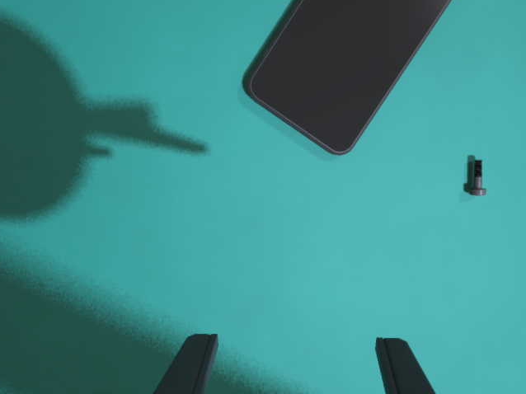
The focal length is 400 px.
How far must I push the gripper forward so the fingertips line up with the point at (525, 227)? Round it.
0.15 metres
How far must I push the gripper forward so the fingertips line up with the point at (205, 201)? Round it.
0.12 metres
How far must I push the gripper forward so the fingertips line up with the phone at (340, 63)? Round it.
0.14 metres
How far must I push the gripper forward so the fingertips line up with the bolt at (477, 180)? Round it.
0.14 metres
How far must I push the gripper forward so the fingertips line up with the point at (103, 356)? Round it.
0.09 metres
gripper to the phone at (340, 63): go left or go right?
right
